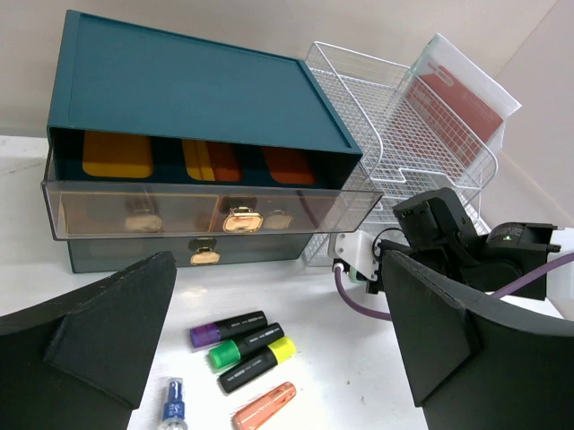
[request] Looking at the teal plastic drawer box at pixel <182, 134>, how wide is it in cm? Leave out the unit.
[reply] 32.5
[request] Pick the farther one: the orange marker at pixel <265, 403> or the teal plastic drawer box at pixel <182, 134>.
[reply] orange marker
